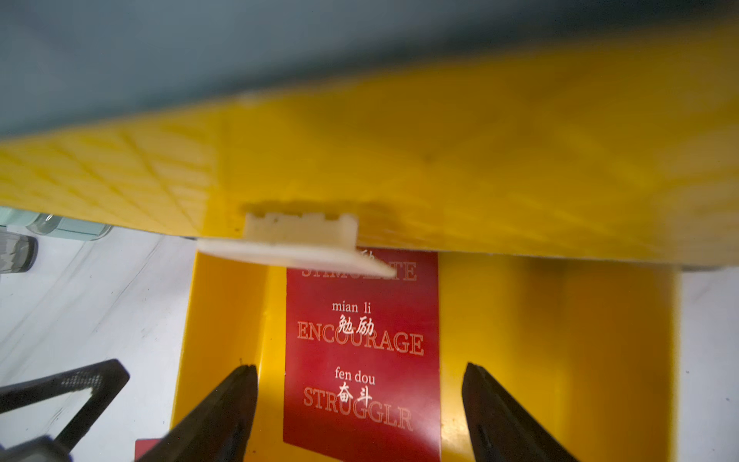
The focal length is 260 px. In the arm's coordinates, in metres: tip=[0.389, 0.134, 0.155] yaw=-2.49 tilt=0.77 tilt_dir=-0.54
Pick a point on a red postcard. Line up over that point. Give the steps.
Red postcard: at (360, 343)
Where the gripper would land: (396, 351)
Offset right in the image ≈ -0.022 m
Offset up in the image ≈ 0.003 m
Image right, in the arm's axes = (cos(yaw), sin(yaw)) = (cos(-2.49), sin(-2.49)) = (-0.795, -0.606)
Image up, in the arm's axes = (-sin(yaw), cos(yaw)) = (0.606, -0.795)
Move = offset right × image right + offset up × image up = -0.022 × (-0.795, -0.606) + 0.003 × (0.606, -0.795) = (0.019, 0.011) m
Target = tip + move = (0.389, 0.134) + (0.019, 0.011) = (0.408, 0.145) m
Distance to move = √(0.019² + 0.011²) = 0.022 m
Lined up to begin with (within 0.02 m)? 0.022 ≥ 0.02, so no
